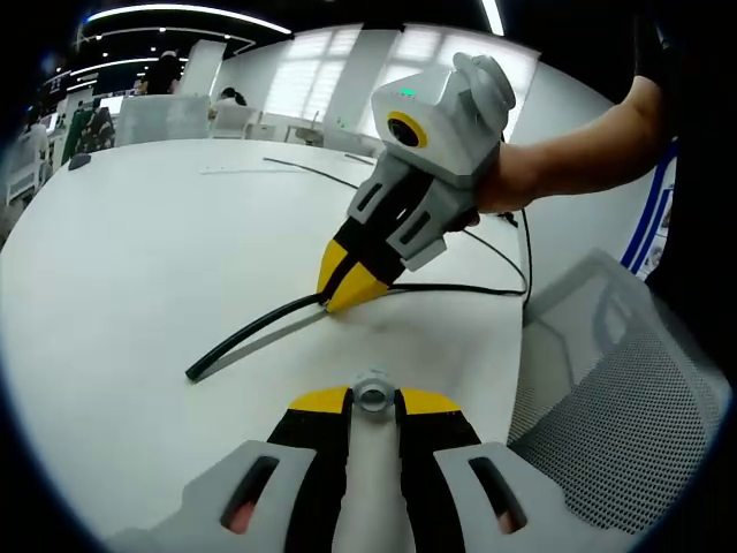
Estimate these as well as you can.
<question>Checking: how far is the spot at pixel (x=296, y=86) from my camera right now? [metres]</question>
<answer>The camera is 2.979 m from the spot at pixel (x=296, y=86).</answer>
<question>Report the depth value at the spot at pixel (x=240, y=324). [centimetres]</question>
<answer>It's roughly 14.4 cm from the lens.</answer>
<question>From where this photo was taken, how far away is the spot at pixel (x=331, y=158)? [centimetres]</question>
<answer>Roughly 98.9 cm.</answer>
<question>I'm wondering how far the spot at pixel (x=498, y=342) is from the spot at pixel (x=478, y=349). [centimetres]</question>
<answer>Approximately 4.0 cm.</answer>
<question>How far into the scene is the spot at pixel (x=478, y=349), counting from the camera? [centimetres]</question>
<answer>That's 21.1 cm.</answer>
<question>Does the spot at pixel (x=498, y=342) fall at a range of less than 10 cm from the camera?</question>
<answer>No</answer>
